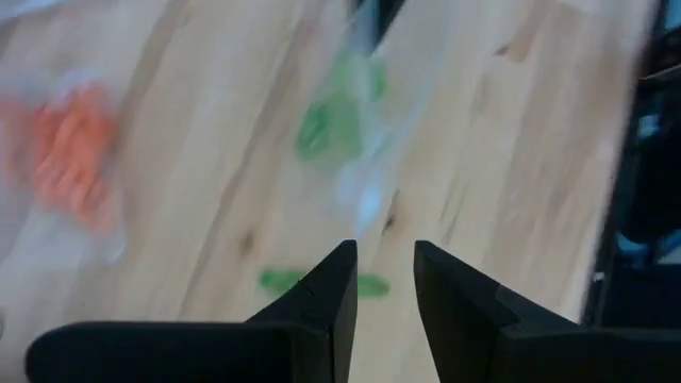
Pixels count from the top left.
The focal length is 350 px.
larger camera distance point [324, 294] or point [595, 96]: point [595, 96]
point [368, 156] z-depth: 28.7 centimeters
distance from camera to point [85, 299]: 25.5 centimeters
